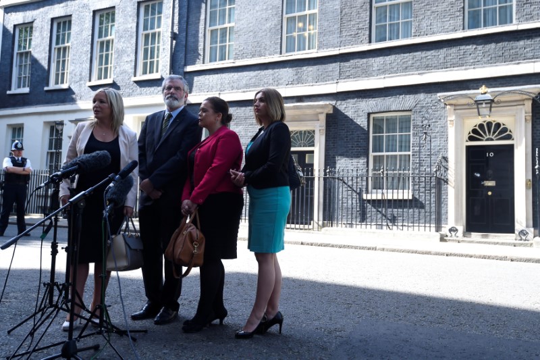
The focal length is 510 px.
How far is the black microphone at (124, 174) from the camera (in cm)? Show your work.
Opposite edges: (109, 186), (137, 162)
Actual size across the view ≈ 23.0 cm
Size in pixels = √((137 − 109)² + (186 − 162)²) = 37 px
Distance from the camera = focal length × actual size ÷ size in pixels = 510 × 23.0 ÷ 37 = 317.0 cm
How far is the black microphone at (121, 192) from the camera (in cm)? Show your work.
Opposite edges: (129, 174), (114, 207)
Actual size across the view ≈ 22.2 cm
Size in pixels = √((129 − 114)² + (207 − 174)²) = 36 px
Distance from the camera = focal length × actual size ÷ size in pixels = 510 × 22.2 ÷ 36 = 314.5 cm
